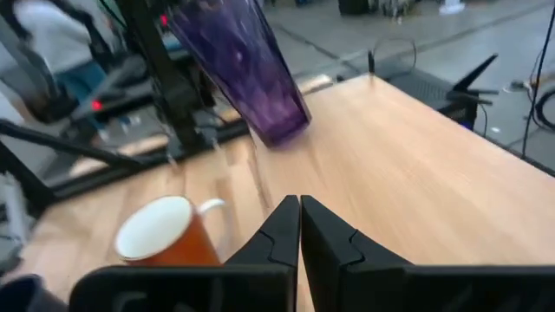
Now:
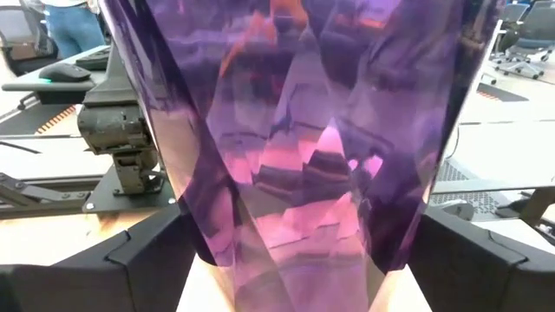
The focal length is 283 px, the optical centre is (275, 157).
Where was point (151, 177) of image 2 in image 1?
[197, 132]
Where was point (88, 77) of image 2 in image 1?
[124, 92]
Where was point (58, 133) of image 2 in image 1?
hidden
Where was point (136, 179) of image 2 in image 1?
[190, 134]
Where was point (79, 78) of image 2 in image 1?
[118, 96]
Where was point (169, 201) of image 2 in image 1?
[212, 141]
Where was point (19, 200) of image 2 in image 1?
[130, 165]
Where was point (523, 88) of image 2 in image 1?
out of view
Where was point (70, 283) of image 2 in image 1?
on the gripper
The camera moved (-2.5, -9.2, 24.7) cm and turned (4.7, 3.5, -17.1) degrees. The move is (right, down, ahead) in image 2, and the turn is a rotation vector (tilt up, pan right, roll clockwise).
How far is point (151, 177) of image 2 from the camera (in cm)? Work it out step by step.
In image 1: (197, 132)
Lens distortion: small
Corrected for the turn = (197, 132) rotated by (-4.7, -3.5, 17.1) degrees = (187, 130)
Parallax in y = 130 - 177 = -47 px
Pixels from centre = 130 - 157 = -27 px
Depth = (focal length · move down - pixels from centre · move ahead) / parallax = (283 · (-9.2) - (-27) · 24.7) / (-47) = (-2603.6 - (-666.9)) / (-47) = -1936.7 / (-47) = 41.2 cm
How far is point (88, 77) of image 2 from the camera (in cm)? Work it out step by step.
In image 1: (124, 92)
Lens distortion: small
Corrected for the turn = (124, 92) rotated by (-4.7, -3.5, 17.1) degrees = (128, 70)
Parallax in x = 128 - 88 = 40 px
Pixels from centre = 128 - 275 = -147 px
Depth = (focal length · move right - pixels from centre · move ahead) / parallax = (283 · (-2.5) - (-147) · 24.7) / 40 = (-707.5 - (-3630.9)) / 40 = 2923.4 / 40 = 73.1 cm
